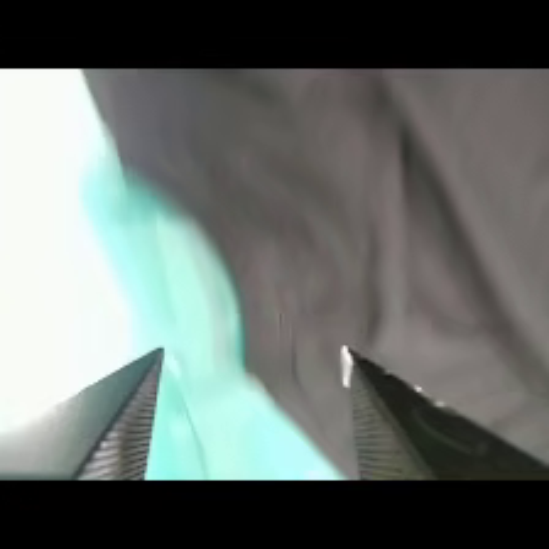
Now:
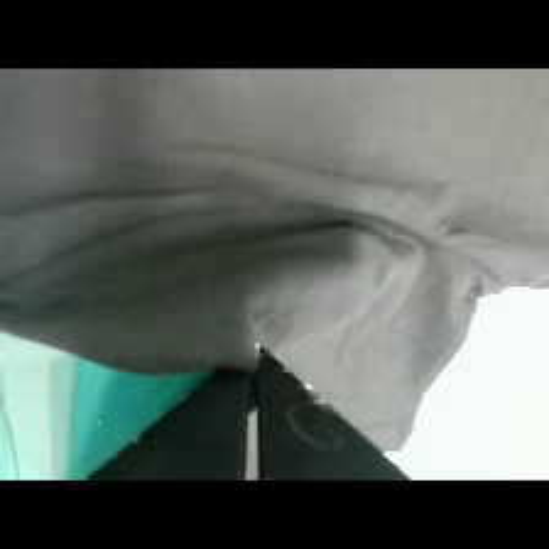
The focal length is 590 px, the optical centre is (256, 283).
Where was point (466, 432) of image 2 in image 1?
out of view
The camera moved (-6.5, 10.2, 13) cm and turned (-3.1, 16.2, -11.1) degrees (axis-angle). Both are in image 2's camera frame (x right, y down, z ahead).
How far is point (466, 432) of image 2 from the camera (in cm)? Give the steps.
Same point in image 1: out of view, so can't triangulate
Depth by eye ≈ 37.4 cm
